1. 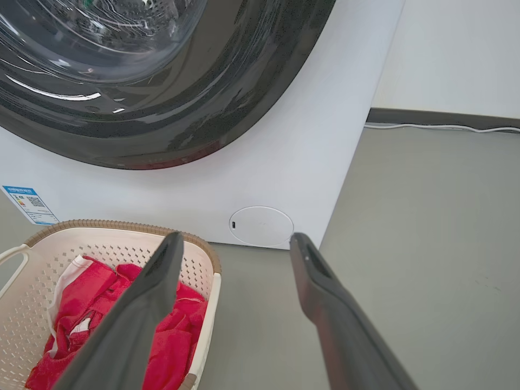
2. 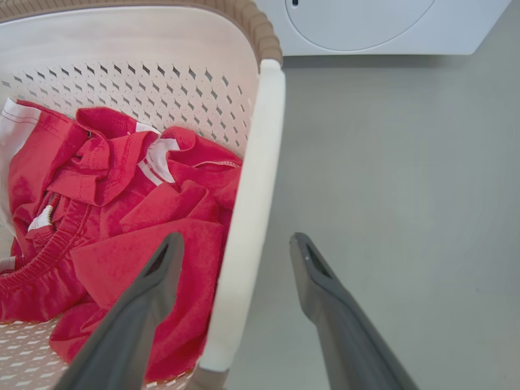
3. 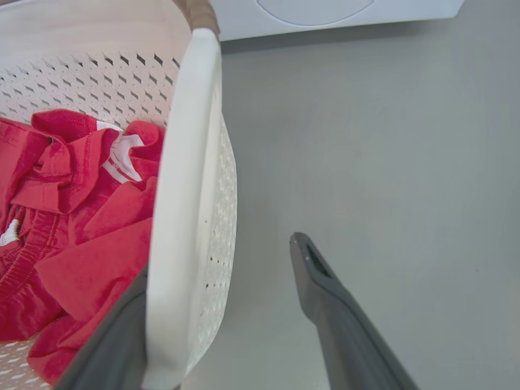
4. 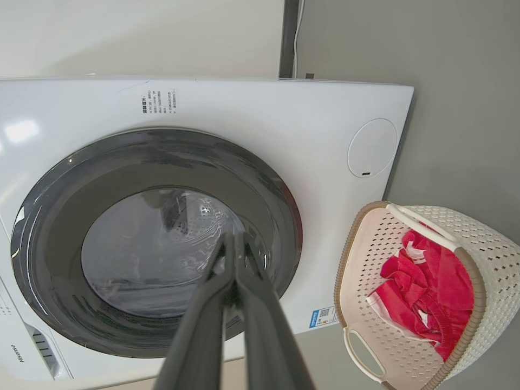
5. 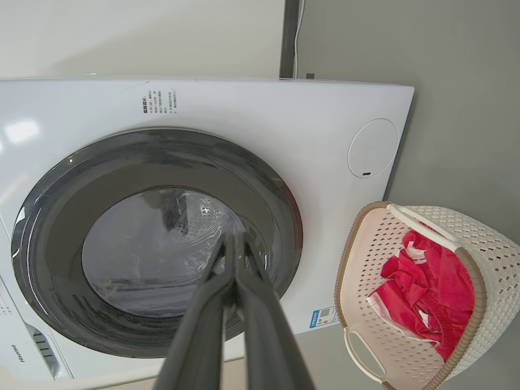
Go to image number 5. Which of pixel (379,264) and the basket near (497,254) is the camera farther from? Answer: pixel (379,264)
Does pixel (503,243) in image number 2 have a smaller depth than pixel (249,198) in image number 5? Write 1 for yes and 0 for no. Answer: 1
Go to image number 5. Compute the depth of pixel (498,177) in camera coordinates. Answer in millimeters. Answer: 396 mm
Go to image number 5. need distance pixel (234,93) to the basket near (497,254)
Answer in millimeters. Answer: 388 mm
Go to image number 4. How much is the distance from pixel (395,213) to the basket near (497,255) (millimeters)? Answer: 117 mm
